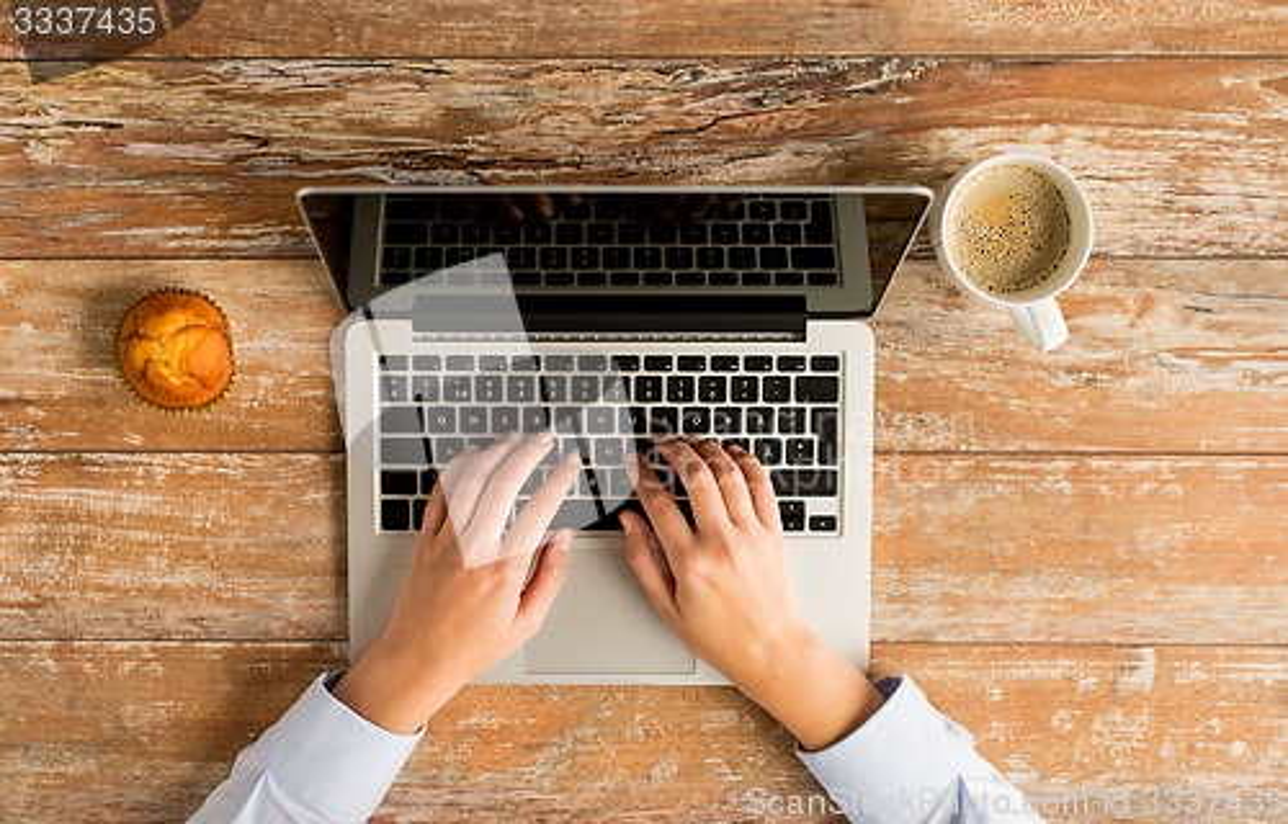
Operator: How far does the laptop screen extend at its longest? [mm]
Robot: 324 millimeters
Operator: how long is the laptop hinge actually, not in the image
[mm]
Robot: 217 millimeters
Operator: Give me the width of the muffin, please. [mm]
Robot: 66 millimeters
Operator: narrower than 200 millimeters, the white coffee cup?
Robot: yes
